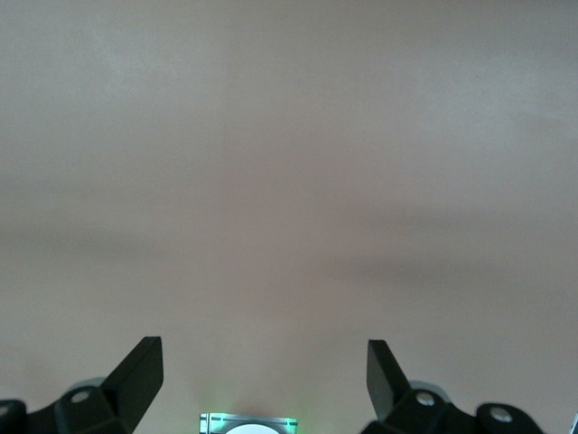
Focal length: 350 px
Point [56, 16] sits 50.3 centimetres from the camera.
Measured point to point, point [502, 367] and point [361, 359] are 28.3 centimetres apart.
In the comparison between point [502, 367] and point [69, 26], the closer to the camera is point [69, 26].
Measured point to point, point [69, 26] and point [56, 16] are 2.0 centimetres apart.
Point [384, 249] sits 61.2 centimetres from the camera.
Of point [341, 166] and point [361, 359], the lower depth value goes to point [341, 166].
